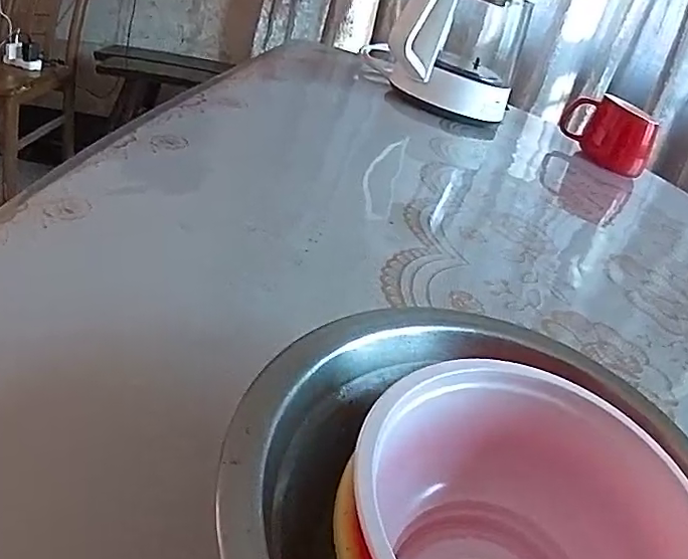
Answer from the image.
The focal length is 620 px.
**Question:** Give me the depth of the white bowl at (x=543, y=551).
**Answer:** Around 17.0 cm

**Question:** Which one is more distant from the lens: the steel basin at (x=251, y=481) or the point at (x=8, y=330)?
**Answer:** The point at (x=8, y=330)

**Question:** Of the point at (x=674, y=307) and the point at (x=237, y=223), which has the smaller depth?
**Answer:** The point at (x=237, y=223)

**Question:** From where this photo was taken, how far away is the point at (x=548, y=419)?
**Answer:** Around 17.6 cm

